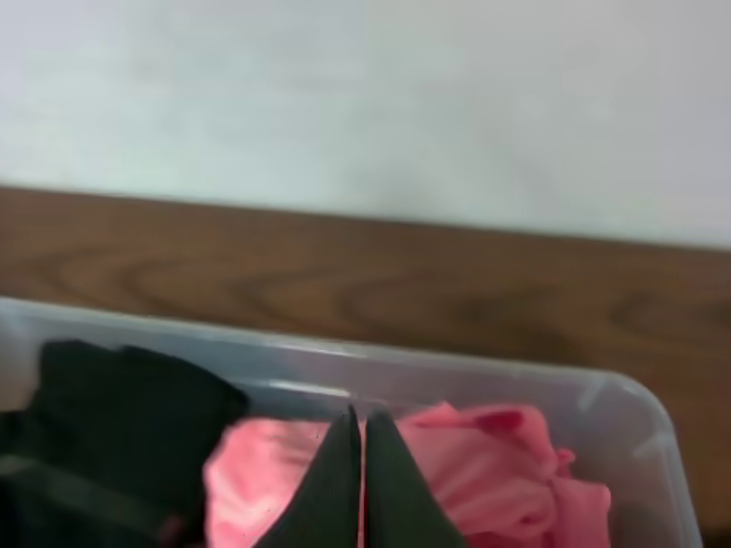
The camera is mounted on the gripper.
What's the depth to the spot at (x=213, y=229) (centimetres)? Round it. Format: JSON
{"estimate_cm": 50}
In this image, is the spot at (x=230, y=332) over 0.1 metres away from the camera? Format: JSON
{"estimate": true}
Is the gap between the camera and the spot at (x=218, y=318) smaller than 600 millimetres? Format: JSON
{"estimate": true}
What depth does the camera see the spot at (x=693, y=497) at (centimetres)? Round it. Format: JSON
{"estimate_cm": 34}
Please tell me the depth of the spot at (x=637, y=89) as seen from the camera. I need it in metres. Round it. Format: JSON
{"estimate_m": 0.37}
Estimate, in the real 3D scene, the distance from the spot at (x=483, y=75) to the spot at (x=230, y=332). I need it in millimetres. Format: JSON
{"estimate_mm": 265}
